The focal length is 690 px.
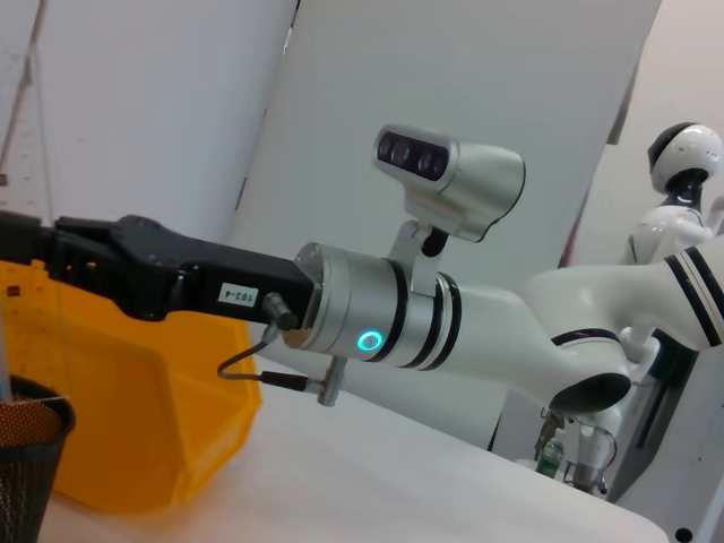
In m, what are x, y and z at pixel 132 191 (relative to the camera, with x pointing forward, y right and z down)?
(0.662, -0.211, -0.079)

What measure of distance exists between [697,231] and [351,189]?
1.197 m

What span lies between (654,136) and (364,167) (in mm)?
1952

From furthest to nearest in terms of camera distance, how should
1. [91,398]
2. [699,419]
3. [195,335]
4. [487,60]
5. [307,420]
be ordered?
[699,419]
[487,60]
[307,420]
[195,335]
[91,398]

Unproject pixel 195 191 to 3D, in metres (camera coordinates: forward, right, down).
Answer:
(0.778, -0.179, -0.093)

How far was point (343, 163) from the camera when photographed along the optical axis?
0.863 m

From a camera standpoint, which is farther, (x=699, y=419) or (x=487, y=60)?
(x=699, y=419)

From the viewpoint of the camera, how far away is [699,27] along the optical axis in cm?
239.6

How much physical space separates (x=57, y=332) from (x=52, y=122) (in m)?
0.191

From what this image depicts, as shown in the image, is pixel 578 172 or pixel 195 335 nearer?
pixel 195 335

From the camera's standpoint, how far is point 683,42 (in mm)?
2412

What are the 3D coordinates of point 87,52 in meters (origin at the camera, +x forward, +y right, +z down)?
(0.540, -0.207, -0.172)

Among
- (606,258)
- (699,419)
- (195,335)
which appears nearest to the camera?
(195,335)

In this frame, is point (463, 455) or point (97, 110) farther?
point (463, 455)

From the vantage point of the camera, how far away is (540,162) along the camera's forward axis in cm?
79.8

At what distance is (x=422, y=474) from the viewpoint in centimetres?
66.7

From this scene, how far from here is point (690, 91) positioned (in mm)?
2419

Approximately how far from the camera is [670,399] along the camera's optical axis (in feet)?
6.199

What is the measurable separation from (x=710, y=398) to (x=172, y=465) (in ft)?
5.907

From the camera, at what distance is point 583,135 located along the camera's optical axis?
78.6 centimetres

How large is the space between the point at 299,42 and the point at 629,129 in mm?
1934

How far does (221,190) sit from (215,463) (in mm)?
438

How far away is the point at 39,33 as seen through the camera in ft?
1.598
